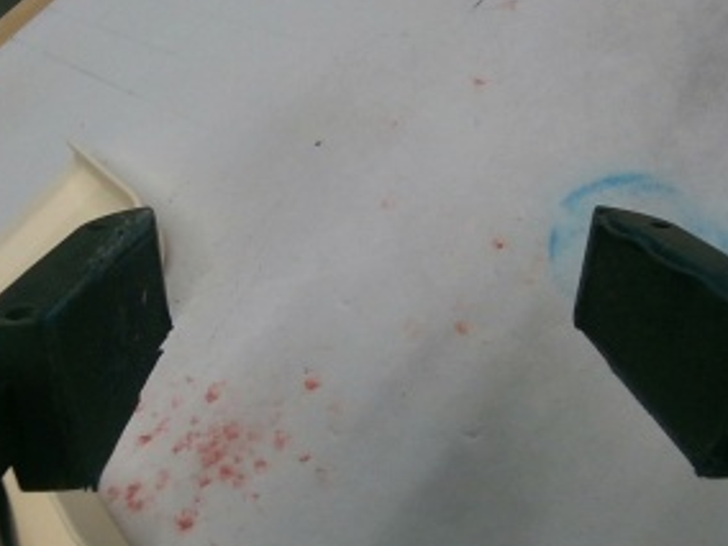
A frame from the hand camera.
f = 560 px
1. How far away does the point at column 537, row 442 sit from the point where this was shot? Reply in plain English.
The distance from the camera to the point at column 537, row 442 is 13.6 centimetres.
2. I need to know which of the point at column 265, row 162 and the point at column 547, row 206 is farther from the camera. Reply in plain English.
Of the point at column 265, row 162 and the point at column 547, row 206, the one farther from the camera is the point at column 265, row 162.
3. Let me know the depth of the point at column 11, row 26. Reply in plain English.
The point at column 11, row 26 lies at roughly 40.5 centimetres from the camera.
4. Of the point at column 173, row 529 and the point at column 257, row 142, which lies nearer to the camera? Reply in plain English.
Measured from the camera, the closer of the point at column 173, row 529 and the point at column 257, row 142 is the point at column 173, row 529.
5. Any idea how far the point at column 537, row 442 is from the point at column 547, row 206? Reply in plain English.
The real-world distance between the point at column 537, row 442 and the point at column 547, row 206 is approximately 7.1 centimetres.
6. If I'm looking through this camera, how far away is the point at column 716, row 190? Reply in plain English.
The camera sees the point at column 716, row 190 at a depth of 15.6 centimetres.
7. How far would I have to move to get from the point at column 265, row 162 to the point at column 173, row 529 in a straight line? Reply in plain English.
Straight-line distance, the point at column 265, row 162 to the point at column 173, row 529: 13.2 centimetres.
8. how far away is the point at column 11, row 26 from the point at column 716, row 190
Reply in plain English.
The distance separating the point at column 716, row 190 and the point at column 11, row 26 is roughly 46.7 centimetres.
